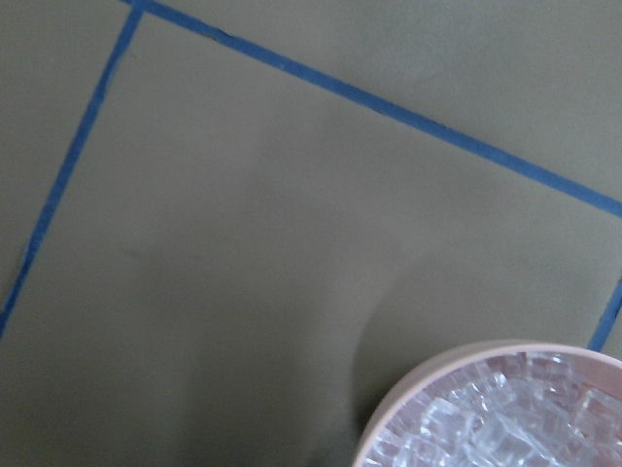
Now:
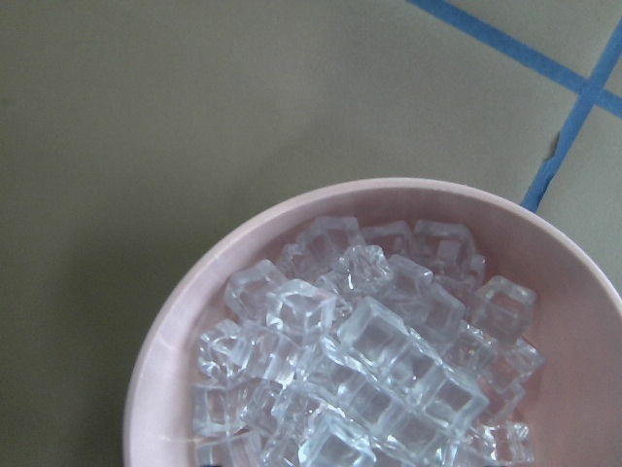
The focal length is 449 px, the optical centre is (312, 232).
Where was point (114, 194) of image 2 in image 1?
[280, 325]
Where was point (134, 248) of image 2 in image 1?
[296, 366]
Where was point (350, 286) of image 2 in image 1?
[483, 406]
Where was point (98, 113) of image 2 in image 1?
[267, 265]
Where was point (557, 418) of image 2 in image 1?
out of view
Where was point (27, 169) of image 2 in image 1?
[215, 309]
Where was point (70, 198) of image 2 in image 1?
[247, 330]
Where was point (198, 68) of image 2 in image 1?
[341, 227]
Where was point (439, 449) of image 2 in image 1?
out of view
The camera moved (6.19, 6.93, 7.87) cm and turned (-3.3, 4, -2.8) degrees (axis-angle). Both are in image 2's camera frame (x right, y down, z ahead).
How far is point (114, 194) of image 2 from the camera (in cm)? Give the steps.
Same point in image 1: (280, 325)
Lens distortion: small
With the camera's turn undone = (280, 325) rotated by (3.3, -4, 2.8) degrees = (245, 297)
Disparity in x = 245 − 114 = 131 px
Pixels from centre = 245 − 312 = -67 px
Depth = (focal length × move right − pixels from centre × move ahead) ÷ disparity = (449 × 6.19 − (-67) × 7.87) ÷ 131 = (2779.31 − (-527.29)) ÷ 131 = 3306.6 ÷ 131 = 25.2 cm
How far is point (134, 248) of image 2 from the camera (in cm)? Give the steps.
Same point in image 1: (296, 366)
Lens distortion: small
With the camera's turn undone = (296, 366) rotated by (3.3, -4, 2.8) degrees = (259, 337)
Disparity in x = 259 − 134 = 125 px
Pixels from centre = 259 − 312 = -53 px
Depth = (focal length × move right − pixels from centre × move ahead) ÷ disparity = (449 × 6.19 − (-53) × 7.87) ÷ 125 = (2779.31 − (-417.11)) ÷ 125 = 3196.42 ÷ 125 = 25.6 cm
